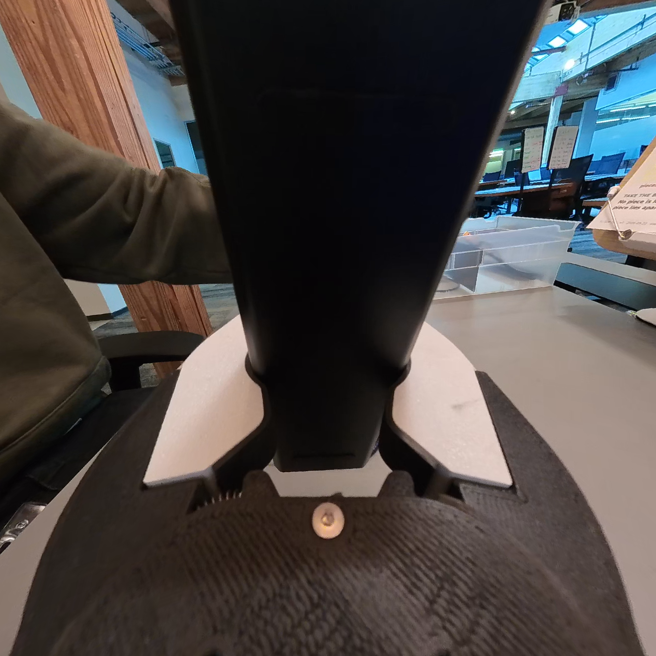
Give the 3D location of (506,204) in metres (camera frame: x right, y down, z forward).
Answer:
(2.357, -1.632, 3.627)

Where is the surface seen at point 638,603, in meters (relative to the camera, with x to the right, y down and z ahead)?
(0.135, 0.120, 0.119)

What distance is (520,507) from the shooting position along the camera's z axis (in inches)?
2.19

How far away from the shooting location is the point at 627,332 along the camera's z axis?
314 mm

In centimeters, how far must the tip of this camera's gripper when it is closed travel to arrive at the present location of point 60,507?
23.7

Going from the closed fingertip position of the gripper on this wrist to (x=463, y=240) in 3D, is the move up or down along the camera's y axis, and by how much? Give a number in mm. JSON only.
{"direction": "up", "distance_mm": 125}

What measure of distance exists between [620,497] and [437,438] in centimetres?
18.1

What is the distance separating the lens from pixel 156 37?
3.92 meters

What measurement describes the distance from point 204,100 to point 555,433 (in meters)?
0.27

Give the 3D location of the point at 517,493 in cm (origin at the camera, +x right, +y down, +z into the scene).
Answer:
(4.0, 3.5, 5.8)

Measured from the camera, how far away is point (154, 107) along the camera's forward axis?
3.98m

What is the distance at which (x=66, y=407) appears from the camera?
0.29 metres

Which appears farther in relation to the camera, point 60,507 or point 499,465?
point 60,507

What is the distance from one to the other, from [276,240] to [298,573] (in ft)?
0.19

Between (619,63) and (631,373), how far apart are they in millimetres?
7725

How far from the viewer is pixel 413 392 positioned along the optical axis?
0.266ft

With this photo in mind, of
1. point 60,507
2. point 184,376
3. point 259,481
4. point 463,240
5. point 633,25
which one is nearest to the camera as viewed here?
point 259,481

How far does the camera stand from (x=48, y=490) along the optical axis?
24.5 centimetres

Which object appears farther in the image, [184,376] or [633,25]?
[633,25]

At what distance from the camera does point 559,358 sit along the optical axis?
285 millimetres

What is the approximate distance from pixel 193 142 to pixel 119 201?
6.04 meters

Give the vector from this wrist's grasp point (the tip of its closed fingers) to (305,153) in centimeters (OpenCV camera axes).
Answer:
(-0.4, -2.2, -9.7)

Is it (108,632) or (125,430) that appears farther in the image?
(125,430)

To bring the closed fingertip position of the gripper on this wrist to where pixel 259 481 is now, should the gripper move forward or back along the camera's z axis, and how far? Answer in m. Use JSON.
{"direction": "back", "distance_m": 0.085}

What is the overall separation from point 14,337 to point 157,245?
16.9 centimetres

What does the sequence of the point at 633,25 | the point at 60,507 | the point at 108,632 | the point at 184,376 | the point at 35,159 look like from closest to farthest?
the point at 108,632 → the point at 184,376 → the point at 60,507 → the point at 35,159 → the point at 633,25

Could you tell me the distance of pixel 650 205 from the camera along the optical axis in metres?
0.28
